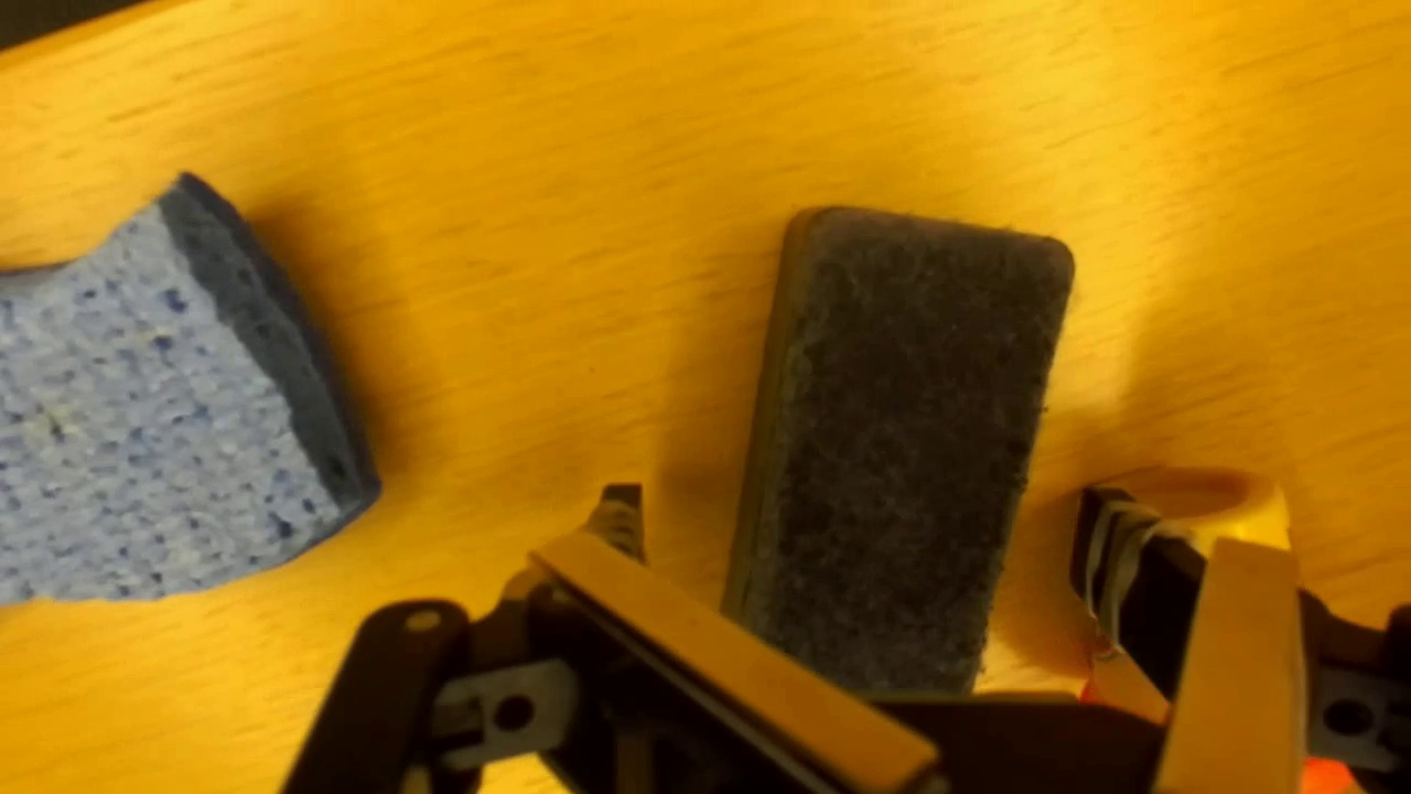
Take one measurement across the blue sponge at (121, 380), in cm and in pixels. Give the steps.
Real span ≈ 6.2 cm
Opposite edges: (68, 261), (214, 586)
Span in the image = √((214 − 68)² + (586 − 261)²) = 356 px
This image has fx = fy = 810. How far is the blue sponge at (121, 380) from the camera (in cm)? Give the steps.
Distance from the camera = focal length × real span ÷ span in the image = 810 × 6.2 ÷ 356 = 14.1 cm
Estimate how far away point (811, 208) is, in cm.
16.7
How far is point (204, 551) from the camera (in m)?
0.149
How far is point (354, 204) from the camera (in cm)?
15.7
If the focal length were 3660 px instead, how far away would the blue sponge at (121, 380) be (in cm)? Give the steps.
Distance from the camera = focal length × real span ÷ span in the image = 3660 × 6.2 ÷ 356 = 63.7 cm
